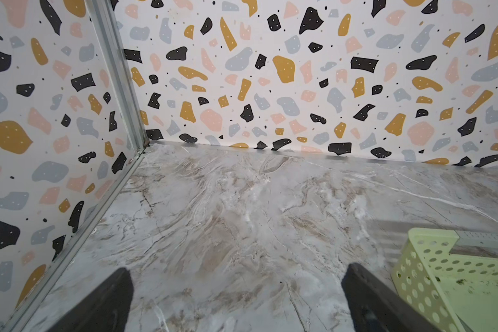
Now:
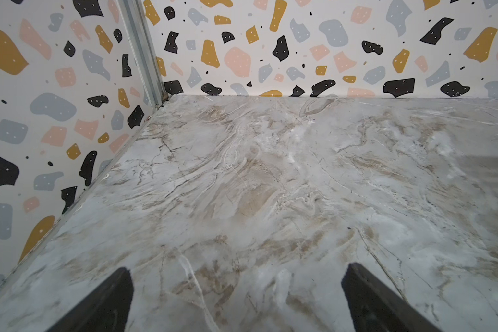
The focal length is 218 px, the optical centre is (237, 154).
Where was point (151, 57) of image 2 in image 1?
[135, 110]
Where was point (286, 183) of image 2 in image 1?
[240, 241]
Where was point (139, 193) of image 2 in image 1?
[123, 249]
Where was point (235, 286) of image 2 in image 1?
[195, 331]
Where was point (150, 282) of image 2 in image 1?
[131, 329]
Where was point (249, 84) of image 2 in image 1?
[221, 137]
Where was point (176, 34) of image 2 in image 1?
[159, 95]
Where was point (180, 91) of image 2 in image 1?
[161, 137]
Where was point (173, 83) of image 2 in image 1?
[154, 131]
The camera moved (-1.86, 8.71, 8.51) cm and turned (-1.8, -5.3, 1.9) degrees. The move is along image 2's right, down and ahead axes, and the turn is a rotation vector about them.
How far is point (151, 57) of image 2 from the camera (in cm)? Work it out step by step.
In image 1: (135, 110)
Lens distortion: small, but non-square pixels can throw off triangulation
Estimated depth ≈ 47.4 cm
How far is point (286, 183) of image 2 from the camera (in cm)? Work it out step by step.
In image 1: (240, 241)
Lens distortion: small, but non-square pixels can throw off triangulation
Estimated depth ≈ 27.5 cm
